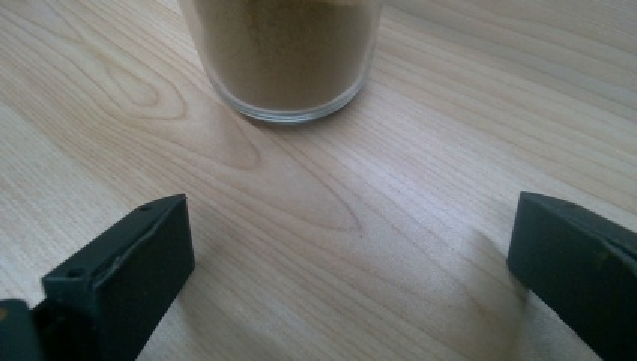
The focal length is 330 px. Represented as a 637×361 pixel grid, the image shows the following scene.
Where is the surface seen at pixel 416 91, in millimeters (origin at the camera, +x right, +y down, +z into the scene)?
(35, -31, 114)

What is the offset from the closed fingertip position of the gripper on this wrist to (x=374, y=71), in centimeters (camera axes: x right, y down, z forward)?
(1.2, -4.6, 0.6)

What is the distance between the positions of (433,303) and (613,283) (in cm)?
3.6

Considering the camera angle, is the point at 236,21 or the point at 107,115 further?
the point at 107,115

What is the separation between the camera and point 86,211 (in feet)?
0.308

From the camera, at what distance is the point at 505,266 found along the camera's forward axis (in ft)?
0.282

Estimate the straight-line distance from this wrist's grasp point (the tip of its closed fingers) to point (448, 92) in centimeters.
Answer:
5.2

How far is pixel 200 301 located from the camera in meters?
0.083

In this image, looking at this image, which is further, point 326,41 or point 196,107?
point 196,107

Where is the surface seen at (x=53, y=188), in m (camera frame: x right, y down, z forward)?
(-0.079, 0.003, 0.097)

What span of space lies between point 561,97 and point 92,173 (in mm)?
157

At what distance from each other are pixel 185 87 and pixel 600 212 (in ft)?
0.447

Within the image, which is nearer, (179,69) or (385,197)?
(385,197)

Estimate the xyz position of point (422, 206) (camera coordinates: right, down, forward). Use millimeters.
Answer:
(30, 8, 94)

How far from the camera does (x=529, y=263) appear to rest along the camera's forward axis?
0.074m

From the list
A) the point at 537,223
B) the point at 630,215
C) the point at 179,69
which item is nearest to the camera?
the point at 537,223

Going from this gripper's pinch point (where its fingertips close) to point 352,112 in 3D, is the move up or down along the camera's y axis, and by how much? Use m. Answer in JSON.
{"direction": "up", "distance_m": 0.029}

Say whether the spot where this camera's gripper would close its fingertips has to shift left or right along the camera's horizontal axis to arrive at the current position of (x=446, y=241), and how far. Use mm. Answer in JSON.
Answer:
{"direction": "right", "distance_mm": 27}

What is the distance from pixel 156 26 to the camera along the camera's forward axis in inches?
5.12

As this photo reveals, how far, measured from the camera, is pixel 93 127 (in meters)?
0.107

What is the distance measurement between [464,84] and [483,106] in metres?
0.010

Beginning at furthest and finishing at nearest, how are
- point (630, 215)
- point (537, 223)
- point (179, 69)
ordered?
point (179, 69), point (630, 215), point (537, 223)

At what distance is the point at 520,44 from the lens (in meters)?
0.124

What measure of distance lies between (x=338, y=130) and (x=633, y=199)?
8.9 centimetres

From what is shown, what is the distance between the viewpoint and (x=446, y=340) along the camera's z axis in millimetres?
78

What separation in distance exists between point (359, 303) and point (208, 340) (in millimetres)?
38

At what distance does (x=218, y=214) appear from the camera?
9.3 cm
